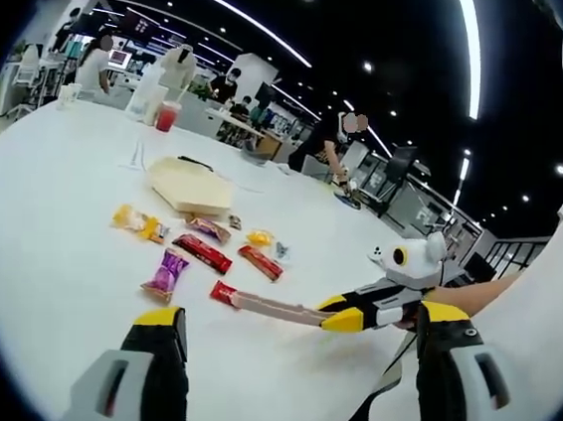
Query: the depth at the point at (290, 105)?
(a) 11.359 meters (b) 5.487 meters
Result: b
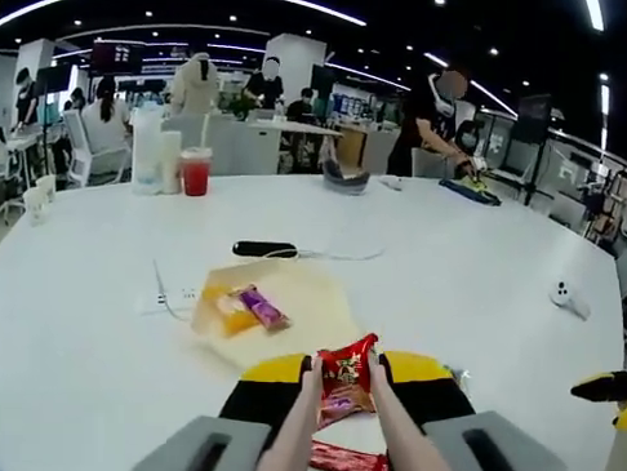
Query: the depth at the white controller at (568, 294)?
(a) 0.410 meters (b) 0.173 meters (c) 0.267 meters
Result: a
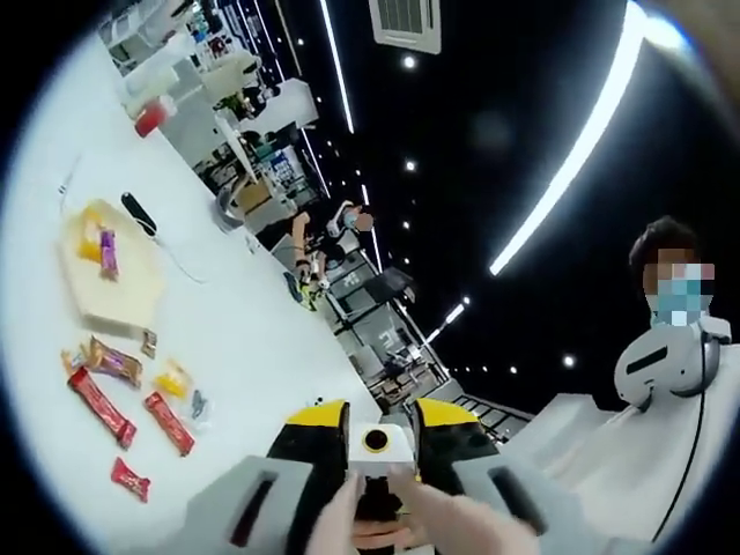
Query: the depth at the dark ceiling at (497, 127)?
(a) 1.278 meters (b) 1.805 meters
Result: b
